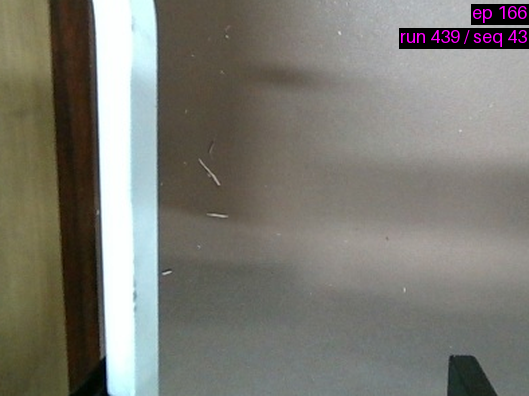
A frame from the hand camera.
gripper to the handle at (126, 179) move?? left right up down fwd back 32 millimeters left, 65 millimeters up and 51 millimeters back, gripper frame.
